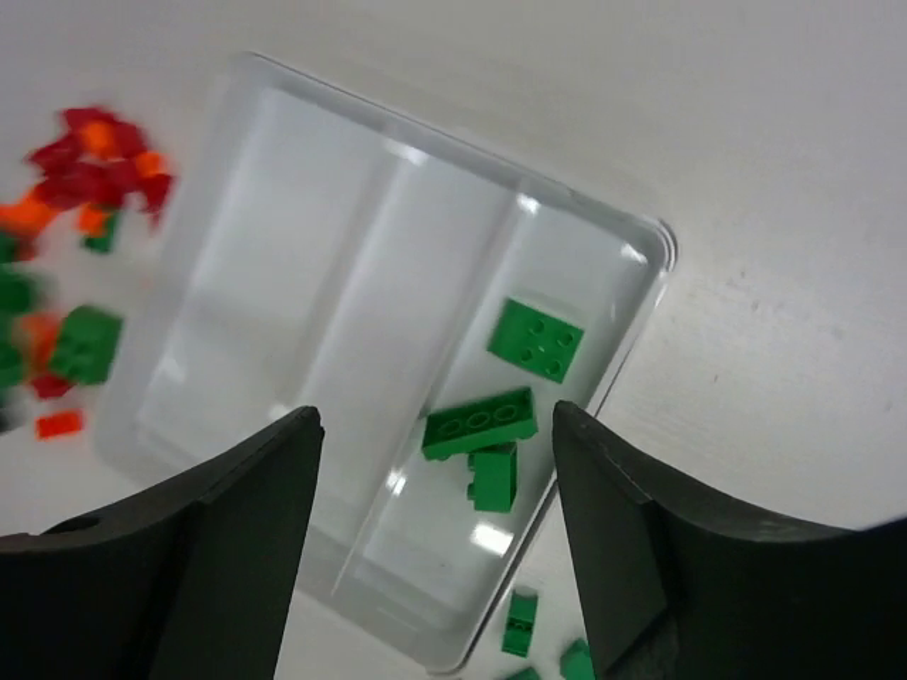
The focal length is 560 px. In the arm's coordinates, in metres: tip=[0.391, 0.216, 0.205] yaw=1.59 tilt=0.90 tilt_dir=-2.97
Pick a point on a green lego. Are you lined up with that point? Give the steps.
Green lego: at (540, 343)
Spot straight below the gripper: (505, 379)
Offset right in the picture ≈ 0.020 m
Offset up in the picture ≈ 0.020 m
Picture right, in the arm's axes = (cos(yaw), sin(yaw)) = (cos(1.59), sin(1.59)) = (-0.019, 1.000)
Picture up, in the arm's axes = (-sin(yaw), cos(yaw)) = (-1.000, -0.019)
Move = offset right × picture right + offset up × picture up = 0.020 × (-0.019, 1.000) + 0.020 × (-1.000, -0.019) = (-0.020, 0.020) m
Goal = tip + move = (0.391, 0.216) + (-0.020, 0.020) = (0.371, 0.236) m
Length of the move = √((-0.020)² + 0.020²) = 0.028 m
Lined up (within 0.02 m)? 0.028 ≥ 0.02, so no
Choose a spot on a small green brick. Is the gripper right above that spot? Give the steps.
Small green brick: at (89, 332)
Spot straight below the gripper: (505, 379)
Offset right in the picture ≈ -0.277 m
Offset up in the picture ≈ 0.031 m
Picture right, in the arm's axes = (cos(yaw), sin(yaw)) = (cos(1.59), sin(1.59)) = (-0.019, 1.000)
Picture up, in the arm's axes = (-sin(yaw), cos(yaw)) = (-1.000, -0.019)
Move = offset right × picture right + offset up × picture up = -0.277 × (-0.019, 1.000) + 0.031 × (-1.000, -0.019) = (-0.026, -0.278) m
Goal = tip + move = (0.391, 0.216) + (-0.026, -0.278) = (0.365, -0.062) m
Length of the move = √((-0.026)² + (-0.278)²) = 0.279 m
Lined up (within 0.02 m)? 0.279 ≥ 0.02, so no
